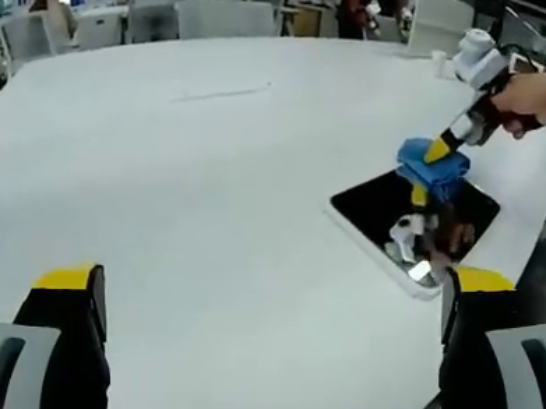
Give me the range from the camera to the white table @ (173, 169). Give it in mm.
375 mm.
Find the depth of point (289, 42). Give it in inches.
46.4 in.
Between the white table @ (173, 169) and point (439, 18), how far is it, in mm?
1581 mm.
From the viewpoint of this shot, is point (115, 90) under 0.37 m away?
No.
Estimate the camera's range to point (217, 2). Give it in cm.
103.5 cm.
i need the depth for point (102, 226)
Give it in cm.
28.1 cm.
